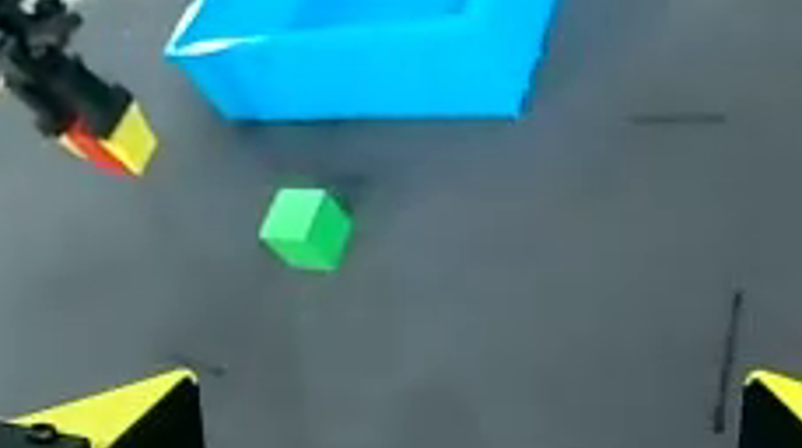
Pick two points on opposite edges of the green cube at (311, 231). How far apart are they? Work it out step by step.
Physical size ~ 4.5 cm
Opposite edges: (260, 231), (348, 231)
Apparent size = 348 - 260 = 88 px
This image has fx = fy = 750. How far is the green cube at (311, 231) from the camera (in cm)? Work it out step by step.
Distance = focal length * physical size / apparent size = 750 * 4.5 / 88 = 38.4 cm
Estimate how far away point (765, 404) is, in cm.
10.4
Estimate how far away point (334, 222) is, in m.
0.364
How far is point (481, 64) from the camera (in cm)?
35.7
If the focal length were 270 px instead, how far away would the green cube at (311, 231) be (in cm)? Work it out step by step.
Distance = focal length * physical size / apparent size = 270 * 4.5 / 88 = 13.8 cm
